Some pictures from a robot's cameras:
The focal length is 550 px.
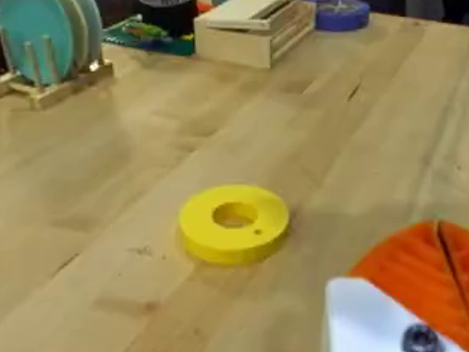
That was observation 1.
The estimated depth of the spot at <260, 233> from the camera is 17.1 inches.
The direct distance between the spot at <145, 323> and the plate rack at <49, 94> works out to 15.1 inches.
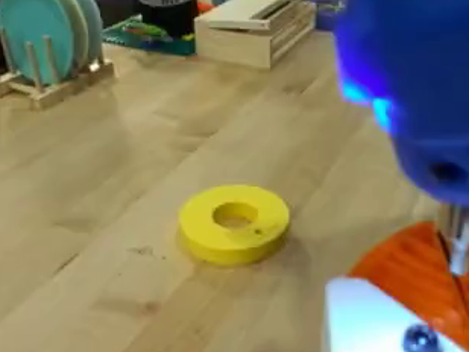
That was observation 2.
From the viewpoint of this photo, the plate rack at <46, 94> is 26.5 inches away.
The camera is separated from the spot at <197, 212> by 18.2 inches.
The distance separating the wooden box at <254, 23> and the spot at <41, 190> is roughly 14.2 inches.
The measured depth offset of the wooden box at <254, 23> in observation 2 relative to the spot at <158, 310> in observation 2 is 13.7 inches.
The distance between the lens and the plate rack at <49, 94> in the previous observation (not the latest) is 26.7 inches.
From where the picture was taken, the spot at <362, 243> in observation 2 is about 17.4 inches away.
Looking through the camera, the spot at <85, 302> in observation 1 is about 15.8 inches away.
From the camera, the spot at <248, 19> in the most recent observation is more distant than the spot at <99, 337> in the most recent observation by 14.8 inches.
